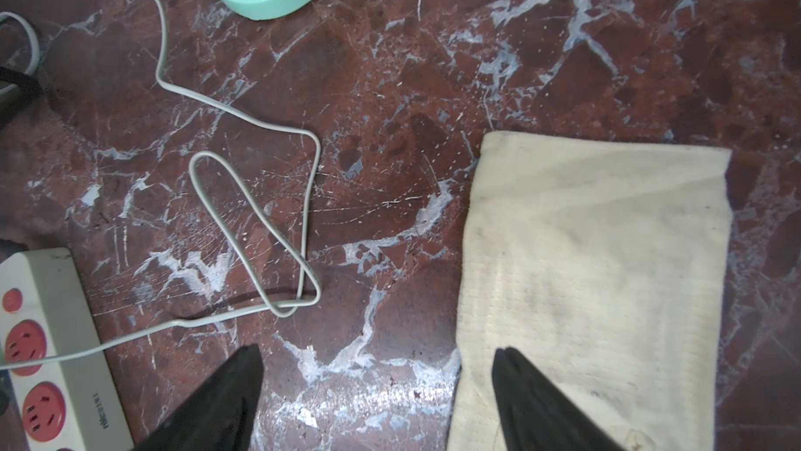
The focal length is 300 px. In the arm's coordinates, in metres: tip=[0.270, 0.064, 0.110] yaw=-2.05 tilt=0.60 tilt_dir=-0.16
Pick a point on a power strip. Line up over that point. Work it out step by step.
Power strip: pixel (67, 399)
Going straight down, the gripper lands at: (408, 288)
Offset right in the image ≈ -0.238 m
Offset up in the image ≈ -0.078 m
Image right, in the arm's axes = (cos(yaw), sin(yaw)) = (cos(-2.05), sin(-2.05)) = (-0.461, -0.887)
Image up, in the arm's axes = (-sin(yaw), cos(yaw)) = (0.887, -0.461)
Move = offset right × image right + offset up × image up = -0.238 × (-0.461, -0.887) + (-0.078) × (0.887, -0.461) = (0.041, 0.247) m
New position = tip + move = (0.270, 0.064) + (0.041, 0.247) = (0.311, 0.311) m
Length of the move = √(0.041² + 0.247²) = 0.250 m
Already lined up (within 0.02 m)? 0.250 ≥ 0.02, so no
